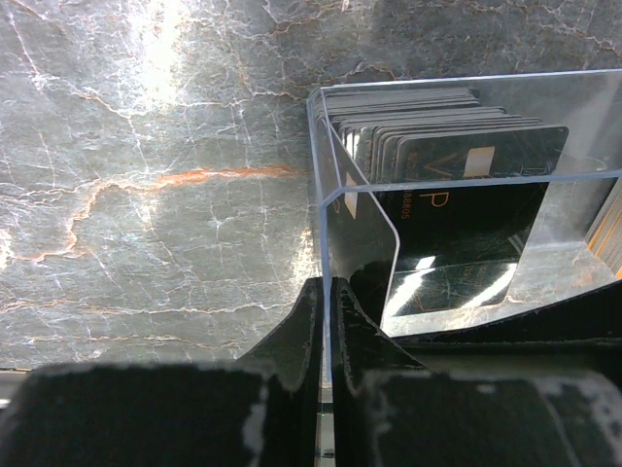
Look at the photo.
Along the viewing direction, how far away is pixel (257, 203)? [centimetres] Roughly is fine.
18 cm.
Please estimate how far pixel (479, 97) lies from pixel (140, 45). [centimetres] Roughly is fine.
12 cm.
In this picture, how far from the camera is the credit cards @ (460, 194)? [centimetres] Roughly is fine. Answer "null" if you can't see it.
14 cm.
